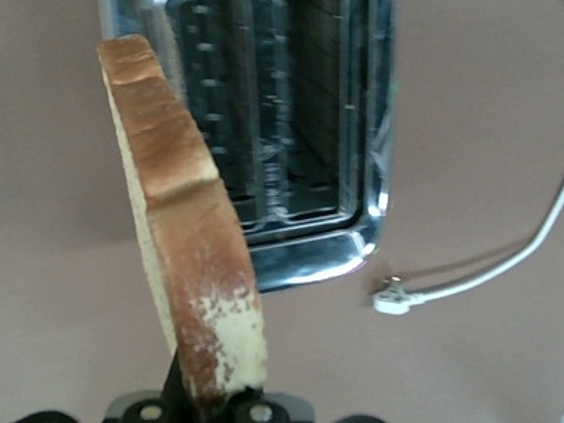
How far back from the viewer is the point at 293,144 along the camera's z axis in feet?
1.116

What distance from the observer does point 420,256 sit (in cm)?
64.4

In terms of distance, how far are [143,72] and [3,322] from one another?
1.491 ft

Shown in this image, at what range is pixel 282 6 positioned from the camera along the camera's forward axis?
284 mm

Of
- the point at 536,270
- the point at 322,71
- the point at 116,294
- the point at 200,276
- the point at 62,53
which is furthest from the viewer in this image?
the point at 536,270

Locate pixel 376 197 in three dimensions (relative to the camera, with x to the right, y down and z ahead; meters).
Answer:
(0.059, -0.009, 0.362)

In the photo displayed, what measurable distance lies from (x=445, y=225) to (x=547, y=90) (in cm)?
17.4

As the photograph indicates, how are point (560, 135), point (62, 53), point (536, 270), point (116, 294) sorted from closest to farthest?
point (62, 53) → point (116, 294) → point (560, 135) → point (536, 270)

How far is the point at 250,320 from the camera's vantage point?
123 mm

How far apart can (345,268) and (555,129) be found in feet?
1.165

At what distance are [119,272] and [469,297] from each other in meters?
0.411

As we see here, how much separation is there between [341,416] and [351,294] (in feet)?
0.648

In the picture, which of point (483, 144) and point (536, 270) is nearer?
point (483, 144)

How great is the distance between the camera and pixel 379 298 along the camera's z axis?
64.2cm

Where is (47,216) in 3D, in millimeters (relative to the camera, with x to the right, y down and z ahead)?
(-209, 4, 501)

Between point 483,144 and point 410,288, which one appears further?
point 410,288

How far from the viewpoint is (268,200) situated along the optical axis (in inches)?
13.63

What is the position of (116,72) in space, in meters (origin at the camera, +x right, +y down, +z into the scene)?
(-0.054, -0.045, 0.179)

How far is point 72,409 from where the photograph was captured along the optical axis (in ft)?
2.051

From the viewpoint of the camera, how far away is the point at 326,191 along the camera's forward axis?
360 mm

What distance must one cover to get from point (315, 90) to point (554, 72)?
0.349m

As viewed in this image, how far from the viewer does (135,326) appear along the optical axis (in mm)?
590

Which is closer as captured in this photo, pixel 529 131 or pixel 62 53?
pixel 62 53
